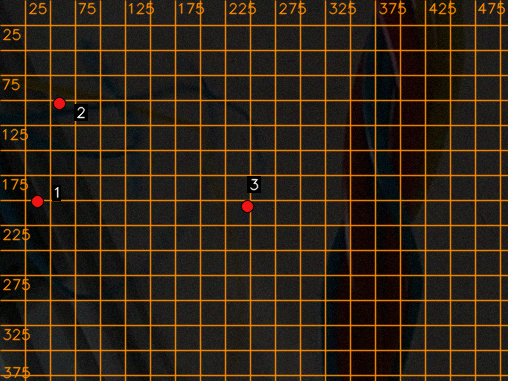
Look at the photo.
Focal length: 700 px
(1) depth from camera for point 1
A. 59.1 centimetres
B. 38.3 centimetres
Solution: B
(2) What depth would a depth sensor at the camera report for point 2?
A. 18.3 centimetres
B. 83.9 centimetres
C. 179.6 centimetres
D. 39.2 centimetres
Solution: D
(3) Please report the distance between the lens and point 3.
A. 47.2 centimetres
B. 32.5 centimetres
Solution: B
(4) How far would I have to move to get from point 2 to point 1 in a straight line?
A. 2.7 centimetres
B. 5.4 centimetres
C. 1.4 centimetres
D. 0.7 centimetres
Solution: B
